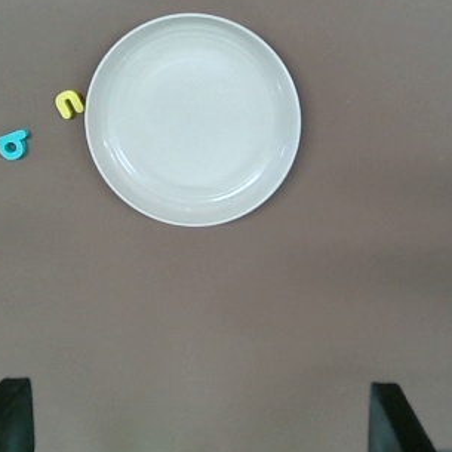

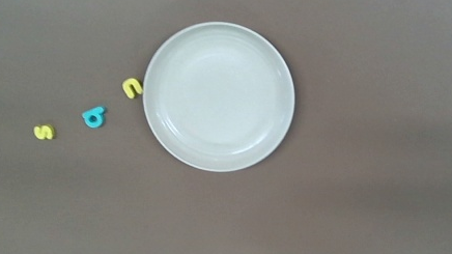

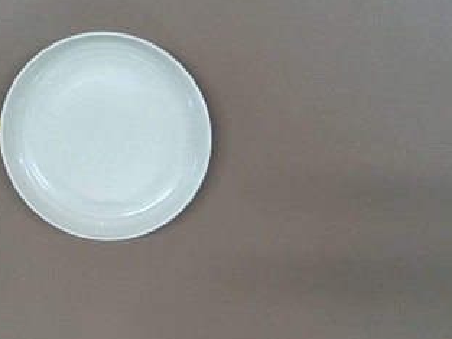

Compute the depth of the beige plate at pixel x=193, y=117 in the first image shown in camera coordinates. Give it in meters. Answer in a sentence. Judging by eye, the beige plate at pixel x=193, y=117 in the first image shown is 0.548 m from the camera.
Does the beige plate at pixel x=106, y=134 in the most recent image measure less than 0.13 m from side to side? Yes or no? No
